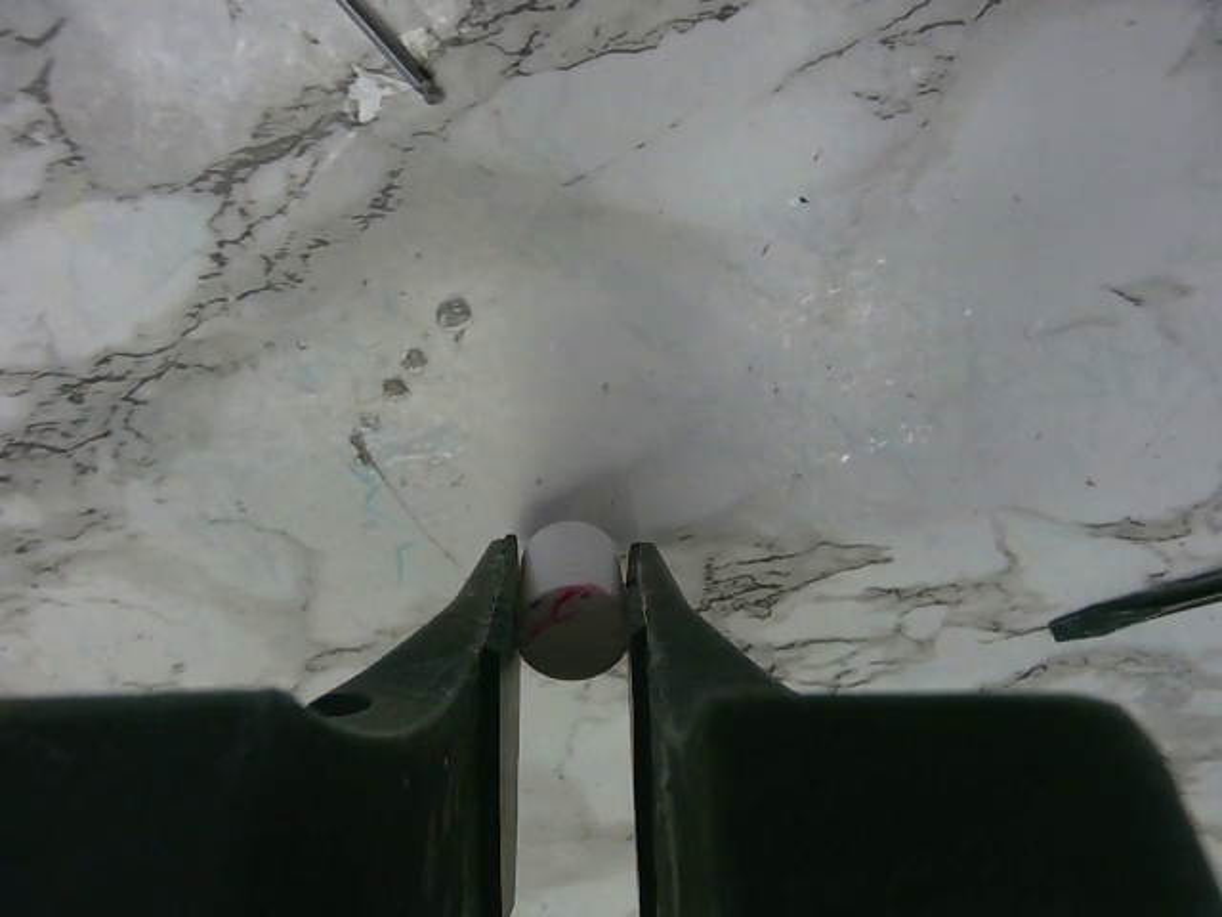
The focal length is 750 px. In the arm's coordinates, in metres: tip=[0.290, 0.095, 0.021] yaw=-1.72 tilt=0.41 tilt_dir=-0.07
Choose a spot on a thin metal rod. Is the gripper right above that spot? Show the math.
Thin metal rod: at (398, 52)
Spot straight below the gripper: (587, 562)
Gap right in the picture ≈ -0.027 m
Gap up in the picture ≈ 0.091 m
Picture right, in the arm's axes = (cos(yaw), sin(yaw)) = (cos(-1.72), sin(-1.72)) = (-0.149, -0.989)
Picture up, in the arm's axes = (-sin(yaw), cos(yaw)) = (0.989, -0.149)
Move = gap right × picture right + gap up × picture up = -0.027 × (-0.149, -0.989) + 0.091 × (0.989, -0.149) = (0.094, 0.013) m
Goal = tip + move = (0.290, 0.095) + (0.094, 0.013) = (0.384, 0.108) m
Distance to move = √(0.094² + 0.013²) = 0.095 m
Lined up (within 0.02 m)? 0.095 ≥ 0.02, so no
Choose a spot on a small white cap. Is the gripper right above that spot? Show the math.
Small white cap: at (571, 602)
Spot straight below the gripper: (587, 562)
Gap right in the picture ≈ -0.001 m
Gap up in the picture ≈ 0.008 m (measured in the arm's xy plane; from this camera angle, the point appears below the landing spot)
Picture right, in the arm's axes = (cos(yaw), sin(yaw)) = (cos(-1.72), sin(-1.72)) = (-0.149, -0.989)
Picture up, in the arm's axes = (-sin(yaw), cos(yaw)) = (0.989, -0.149)
Move = gap right × picture right + gap up × picture up = -0.001 × (-0.149, -0.989) + 0.008 × (0.989, -0.149) = (0.008, 0.000) m
Goal = tip + move = (0.290, 0.095) + (0.008, 0.000) = (0.298, 0.095) m
Distance to move = √(0.008² + 0.000²) = 0.008 m
Lined up (within 0.02 m)? 0.008 < 0.02, so yes
